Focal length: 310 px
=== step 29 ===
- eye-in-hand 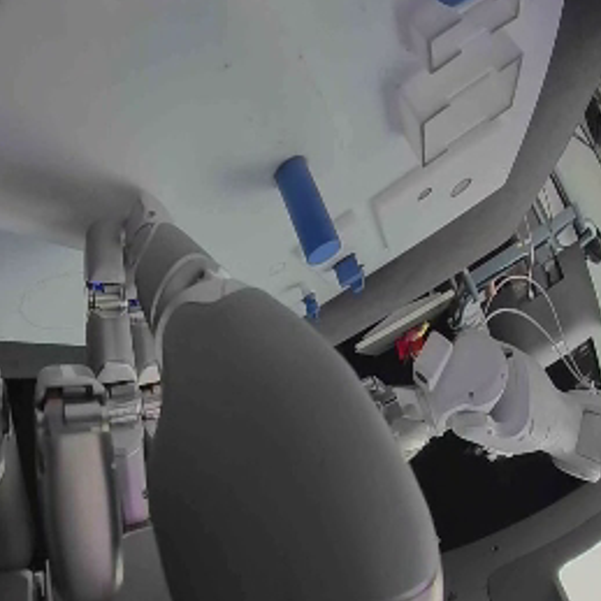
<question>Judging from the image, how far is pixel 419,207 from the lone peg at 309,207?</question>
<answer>17.4 cm</answer>
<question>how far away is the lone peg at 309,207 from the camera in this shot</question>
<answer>13.2 cm</answer>
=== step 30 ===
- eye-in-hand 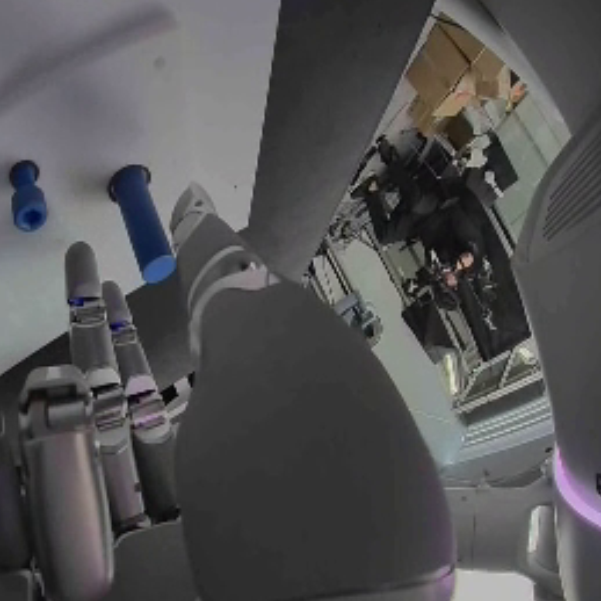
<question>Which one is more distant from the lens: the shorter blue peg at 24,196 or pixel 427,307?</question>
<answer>Pixel 427,307</answer>
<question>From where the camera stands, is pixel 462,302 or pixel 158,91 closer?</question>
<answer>Pixel 158,91</answer>
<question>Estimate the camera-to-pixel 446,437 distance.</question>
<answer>317.4 cm</answer>
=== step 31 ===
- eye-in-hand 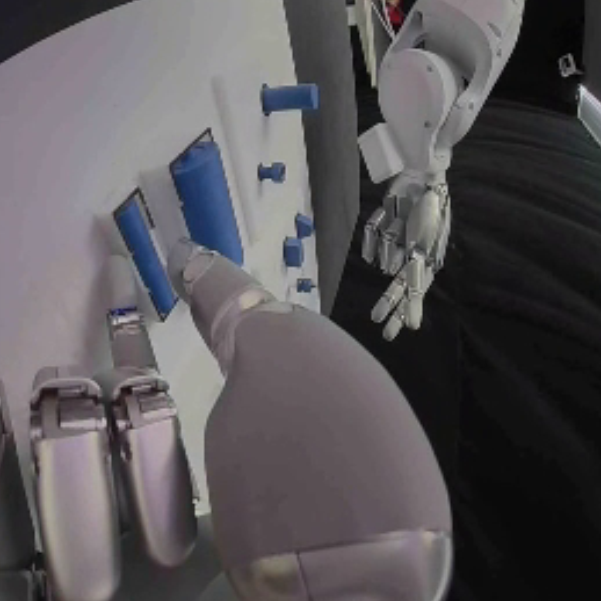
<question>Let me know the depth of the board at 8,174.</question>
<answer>7.5 cm</answer>
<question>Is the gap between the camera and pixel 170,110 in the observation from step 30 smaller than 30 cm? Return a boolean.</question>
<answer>True</answer>
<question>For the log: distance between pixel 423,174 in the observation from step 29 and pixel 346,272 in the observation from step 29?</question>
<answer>9.4 cm</answer>
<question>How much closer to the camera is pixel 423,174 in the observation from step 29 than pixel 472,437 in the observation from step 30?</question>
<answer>284.2 cm</answer>
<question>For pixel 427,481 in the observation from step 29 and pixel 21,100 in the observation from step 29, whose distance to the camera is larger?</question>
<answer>Pixel 427,481 in the observation from step 29</answer>
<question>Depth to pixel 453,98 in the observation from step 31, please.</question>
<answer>30.1 cm</answer>
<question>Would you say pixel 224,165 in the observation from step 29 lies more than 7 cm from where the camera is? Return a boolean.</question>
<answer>True</answer>
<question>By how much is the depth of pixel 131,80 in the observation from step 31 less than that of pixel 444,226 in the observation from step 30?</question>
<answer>252.0 cm</answer>
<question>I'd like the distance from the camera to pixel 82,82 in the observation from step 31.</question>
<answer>9.9 cm</answer>
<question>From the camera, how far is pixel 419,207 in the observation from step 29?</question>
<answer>26.9 cm</answer>
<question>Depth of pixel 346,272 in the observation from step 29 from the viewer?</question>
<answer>28.1 cm</answer>
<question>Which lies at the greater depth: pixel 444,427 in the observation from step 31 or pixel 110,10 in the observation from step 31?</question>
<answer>Pixel 444,427 in the observation from step 31</answer>
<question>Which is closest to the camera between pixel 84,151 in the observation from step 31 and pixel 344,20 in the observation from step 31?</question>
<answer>Pixel 84,151 in the observation from step 31</answer>
